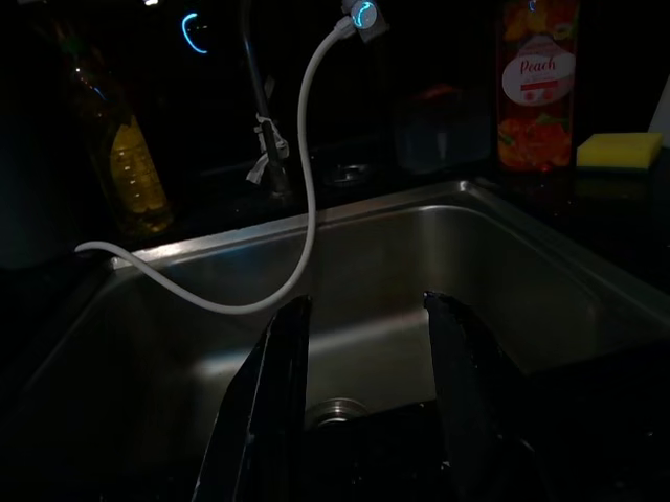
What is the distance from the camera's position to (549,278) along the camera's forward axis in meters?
0.405

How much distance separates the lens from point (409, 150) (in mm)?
583

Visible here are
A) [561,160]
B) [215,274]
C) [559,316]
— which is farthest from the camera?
[215,274]

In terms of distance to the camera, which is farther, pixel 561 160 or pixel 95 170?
pixel 95 170

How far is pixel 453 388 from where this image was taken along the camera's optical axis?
83 millimetres

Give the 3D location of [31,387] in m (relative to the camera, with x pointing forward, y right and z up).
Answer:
(0.374, -0.269, -0.128)

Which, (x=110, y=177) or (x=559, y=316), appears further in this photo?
(x=110, y=177)

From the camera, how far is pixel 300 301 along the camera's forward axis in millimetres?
105

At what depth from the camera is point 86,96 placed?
20.47 inches

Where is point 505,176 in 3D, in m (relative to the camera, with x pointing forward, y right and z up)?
(0.532, 0.215, 0.086)

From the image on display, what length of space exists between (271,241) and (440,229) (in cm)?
22.5

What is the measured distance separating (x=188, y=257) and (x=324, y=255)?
7.09 inches

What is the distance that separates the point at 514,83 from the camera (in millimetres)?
481

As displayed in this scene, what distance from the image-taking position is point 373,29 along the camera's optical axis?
1.478 feet

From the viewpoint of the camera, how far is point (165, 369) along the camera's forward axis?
0.578 m

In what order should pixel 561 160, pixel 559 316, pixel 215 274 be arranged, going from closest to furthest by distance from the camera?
pixel 559 316
pixel 561 160
pixel 215 274

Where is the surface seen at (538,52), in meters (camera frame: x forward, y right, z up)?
(0.460, 0.222, 0.209)

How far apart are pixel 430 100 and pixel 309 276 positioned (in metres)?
0.283

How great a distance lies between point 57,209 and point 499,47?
22.94 inches

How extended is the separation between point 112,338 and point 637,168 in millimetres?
627

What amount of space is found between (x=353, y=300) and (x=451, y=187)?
20.8 centimetres

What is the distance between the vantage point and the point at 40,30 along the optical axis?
51.2cm
